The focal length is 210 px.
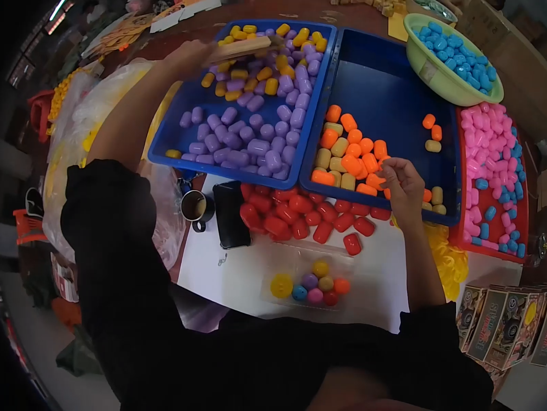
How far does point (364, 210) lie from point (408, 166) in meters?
0.167

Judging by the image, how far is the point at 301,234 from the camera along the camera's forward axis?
0.425 m

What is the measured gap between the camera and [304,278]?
388 millimetres

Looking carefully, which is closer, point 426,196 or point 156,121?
point 426,196

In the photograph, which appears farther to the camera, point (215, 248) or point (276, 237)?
point (215, 248)

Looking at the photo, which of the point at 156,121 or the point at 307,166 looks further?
the point at 156,121

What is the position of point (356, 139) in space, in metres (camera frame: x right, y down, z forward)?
(0.181, -0.146, 0.422)

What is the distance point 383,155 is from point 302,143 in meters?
0.191

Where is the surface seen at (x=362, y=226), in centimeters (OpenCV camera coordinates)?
(18.5, 4.5, 41.0)

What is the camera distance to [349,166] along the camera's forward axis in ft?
1.310

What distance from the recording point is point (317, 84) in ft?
1.405

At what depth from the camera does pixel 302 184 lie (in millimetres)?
384

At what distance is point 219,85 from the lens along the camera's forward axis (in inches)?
20.15

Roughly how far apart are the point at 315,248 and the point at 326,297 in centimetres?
10.8

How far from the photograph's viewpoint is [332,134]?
433 mm

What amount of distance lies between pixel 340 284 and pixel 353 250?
3.18 inches

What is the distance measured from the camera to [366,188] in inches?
16.32

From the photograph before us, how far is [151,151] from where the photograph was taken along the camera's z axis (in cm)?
45.7

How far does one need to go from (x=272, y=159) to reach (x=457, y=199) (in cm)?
41.9

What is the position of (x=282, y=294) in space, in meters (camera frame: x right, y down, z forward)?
(0.013, 0.165, 0.369)

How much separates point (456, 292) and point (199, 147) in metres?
0.753
